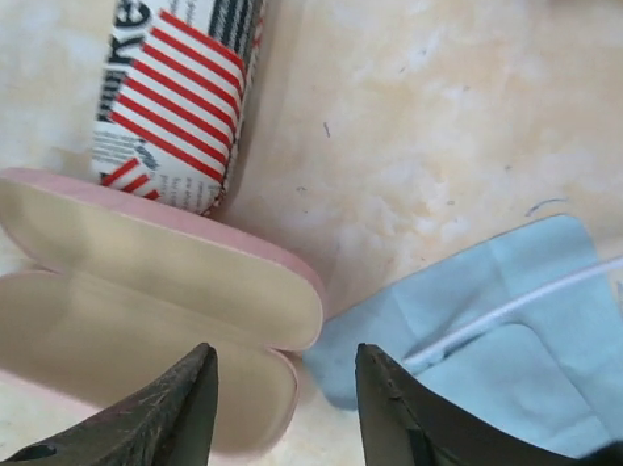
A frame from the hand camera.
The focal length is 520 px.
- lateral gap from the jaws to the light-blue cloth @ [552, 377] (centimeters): right 11.2
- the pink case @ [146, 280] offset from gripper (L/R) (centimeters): left 7.3
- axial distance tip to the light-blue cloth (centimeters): 3.0
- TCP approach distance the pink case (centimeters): 8.4
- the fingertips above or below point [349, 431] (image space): above
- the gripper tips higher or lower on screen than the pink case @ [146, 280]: lower
